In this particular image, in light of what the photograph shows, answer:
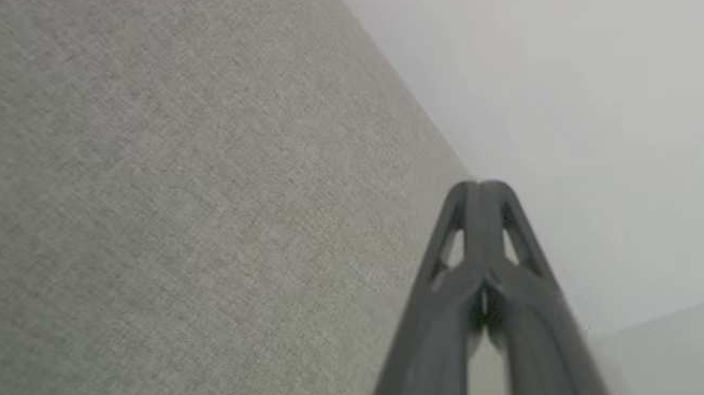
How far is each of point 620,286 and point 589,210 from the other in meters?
0.175

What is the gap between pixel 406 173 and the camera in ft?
1.187

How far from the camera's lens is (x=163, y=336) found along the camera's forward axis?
20.1 centimetres

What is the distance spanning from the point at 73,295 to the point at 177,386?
0.044 metres

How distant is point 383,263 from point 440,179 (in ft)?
0.400

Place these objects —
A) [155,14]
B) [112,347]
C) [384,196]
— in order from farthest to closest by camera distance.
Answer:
[384,196] > [155,14] > [112,347]

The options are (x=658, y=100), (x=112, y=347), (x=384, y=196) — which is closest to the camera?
(x=112, y=347)

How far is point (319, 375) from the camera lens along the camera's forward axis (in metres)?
0.240

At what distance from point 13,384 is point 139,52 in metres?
0.128

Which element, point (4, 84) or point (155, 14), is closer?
point (4, 84)

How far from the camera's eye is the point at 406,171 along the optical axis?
36.3 cm

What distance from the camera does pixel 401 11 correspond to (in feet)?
1.892

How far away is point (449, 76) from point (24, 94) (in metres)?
0.488

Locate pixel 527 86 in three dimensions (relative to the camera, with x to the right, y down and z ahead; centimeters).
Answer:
(20.6, -13.2, 59.8)

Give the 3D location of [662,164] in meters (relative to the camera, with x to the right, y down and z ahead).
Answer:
(0.401, -0.037, 0.625)

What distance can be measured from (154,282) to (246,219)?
0.048m

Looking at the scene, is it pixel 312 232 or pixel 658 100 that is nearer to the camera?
pixel 312 232

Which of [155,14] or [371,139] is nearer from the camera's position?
[155,14]

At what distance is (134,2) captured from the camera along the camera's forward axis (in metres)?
0.243

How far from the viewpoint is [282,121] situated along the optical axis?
284 millimetres

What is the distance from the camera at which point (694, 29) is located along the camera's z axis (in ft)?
1.622

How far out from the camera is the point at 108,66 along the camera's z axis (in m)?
0.221

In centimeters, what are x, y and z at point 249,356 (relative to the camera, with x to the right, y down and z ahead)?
(-3.6, 5.8, 22.0)
